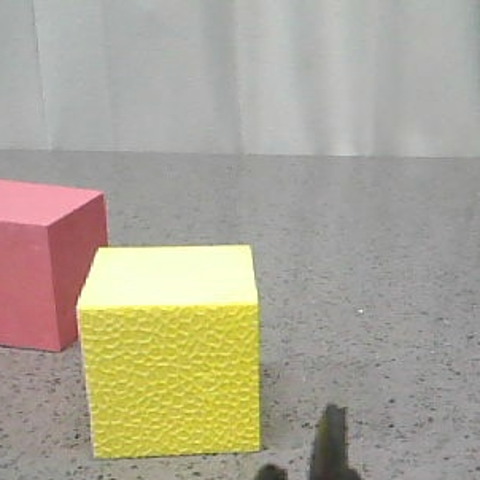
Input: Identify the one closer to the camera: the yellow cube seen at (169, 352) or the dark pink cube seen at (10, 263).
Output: Of the yellow cube seen at (169, 352) and the dark pink cube seen at (10, 263), the shallower in depth is the yellow cube.
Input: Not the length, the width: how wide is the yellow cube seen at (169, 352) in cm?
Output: The width across the yellow cube seen at (169, 352) works out to 5.9 centimeters.
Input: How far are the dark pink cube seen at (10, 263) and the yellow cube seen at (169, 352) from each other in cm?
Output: The yellow cube seen at (169, 352) lies at a distance from the dark pink cube seen at (10, 263) of about 12.0 centimeters.
